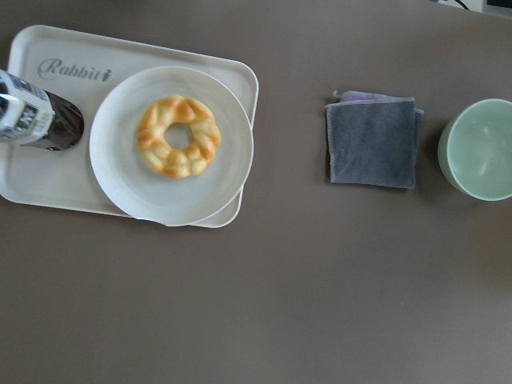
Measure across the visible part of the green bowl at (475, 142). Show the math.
Physical span ~ 12.5 cm
Opposite edges: (474, 104), (474, 197)
Span in the image = 197 - 104 = 93 px
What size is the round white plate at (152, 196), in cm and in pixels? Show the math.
Physical span ~ 19.9 cm
Opposite edges: (92, 126), (250, 164)
Span in the image = sqrt((250 - 92)**2 + (164 - 126)**2) = 163 px
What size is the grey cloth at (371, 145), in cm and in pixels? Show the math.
Physical span ~ 12.5 cm
Opposite edges: (369, 184), (376, 93)
Span in the image = sqrt((376 - 369)**2 + (184 - 93)**2) = 91 px
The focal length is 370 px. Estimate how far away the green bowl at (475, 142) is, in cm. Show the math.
Depth = focal length * physical span / span in the image = 370 * 12.5 / 93 = 49.7 cm
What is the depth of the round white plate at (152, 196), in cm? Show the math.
Depth = focal length * physical span / span in the image = 370 * 19.9 / 163 = 45.2 cm
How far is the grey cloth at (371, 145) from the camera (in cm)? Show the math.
Depth = focal length * physical span / span in the image = 370 * 12.5 / 91 = 50.8 cm
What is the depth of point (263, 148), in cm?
49.9
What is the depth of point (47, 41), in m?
0.459
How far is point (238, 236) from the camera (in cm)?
50.0
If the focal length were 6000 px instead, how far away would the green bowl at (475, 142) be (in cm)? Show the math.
Depth = focal length * physical span / span in the image = 6000 * 12.5 / 93 = 806.5 cm
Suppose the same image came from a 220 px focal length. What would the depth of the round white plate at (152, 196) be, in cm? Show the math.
Depth = focal length * physical span / span in the image = 220 * 19.9 / 163 = 26.9 cm
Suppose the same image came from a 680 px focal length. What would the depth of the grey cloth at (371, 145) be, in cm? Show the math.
Depth = focal length * physical span / span in the image = 680 * 12.5 / 91 = 93.4 cm
